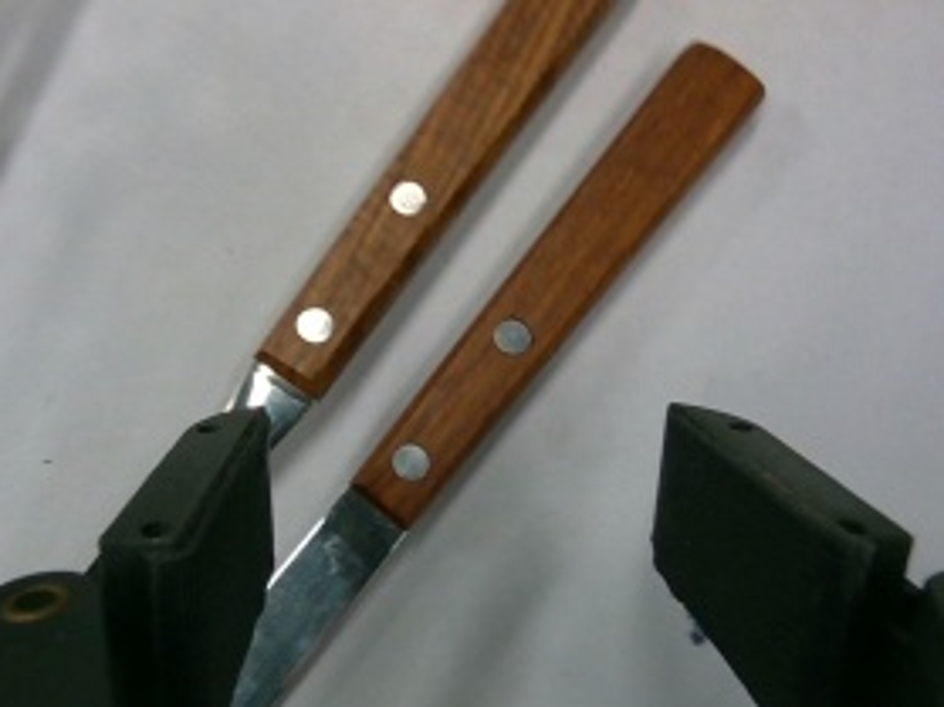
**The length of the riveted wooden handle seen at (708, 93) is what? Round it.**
4 in

